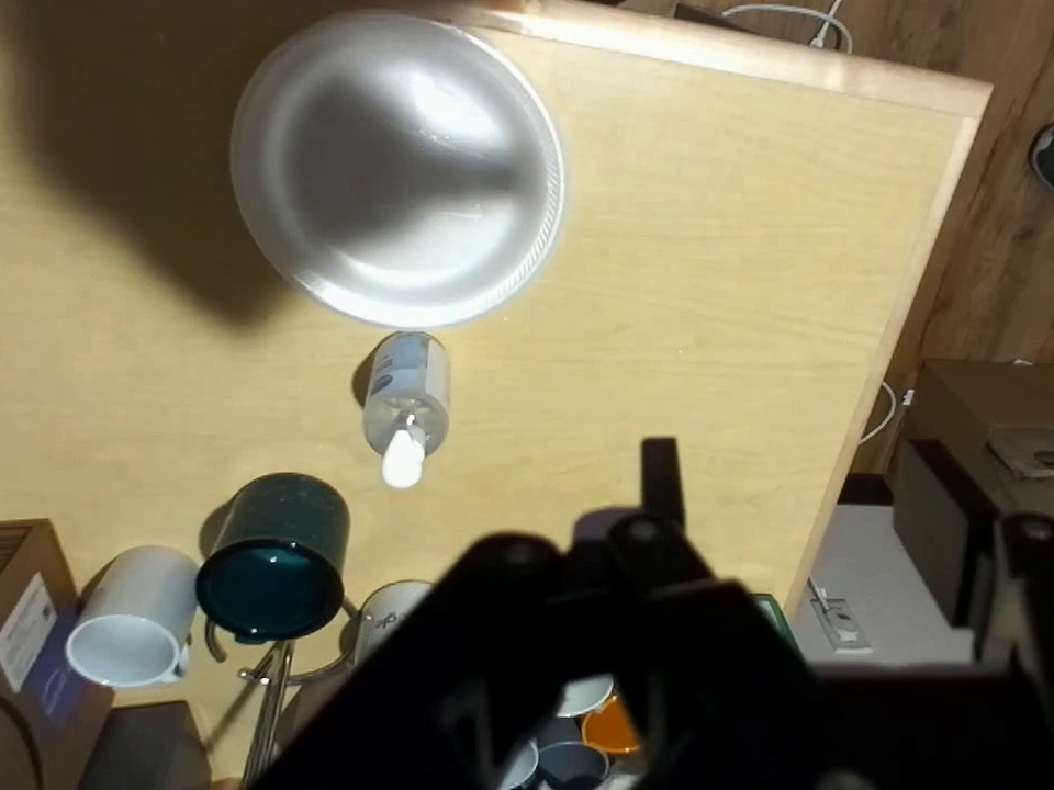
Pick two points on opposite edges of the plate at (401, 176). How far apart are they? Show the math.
Physical size ≈ 22.2 cm
Edges: (231, 171), (563, 171)
Size in the image = 563 - 231 = 332 px
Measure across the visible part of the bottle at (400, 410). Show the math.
Physical size ≈ 5.5 cm
Edges: (363, 410), (447, 410)
Size in the image = 447 - 363 = 84 px
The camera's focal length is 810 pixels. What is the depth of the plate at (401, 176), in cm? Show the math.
Depth = focal length × physical size / size in the image = 810 × 22.2 / 332 = 54.2 cm
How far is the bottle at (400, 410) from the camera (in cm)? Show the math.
Depth = focal length × physical size / size in the image = 810 × 5.5 / 84 = 53.0 cm
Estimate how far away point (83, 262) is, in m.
0.55
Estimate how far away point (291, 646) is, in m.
0.77
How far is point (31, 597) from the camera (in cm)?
61.6
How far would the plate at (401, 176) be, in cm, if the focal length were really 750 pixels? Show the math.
Depth = focal length × physical size / size in the image = 750 × 22.2 / 332 = 50.2 cm
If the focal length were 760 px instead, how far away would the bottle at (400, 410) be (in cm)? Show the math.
Depth = focal length × physical size / size in the image = 760 × 5.5 / 84 = 49.8 cm
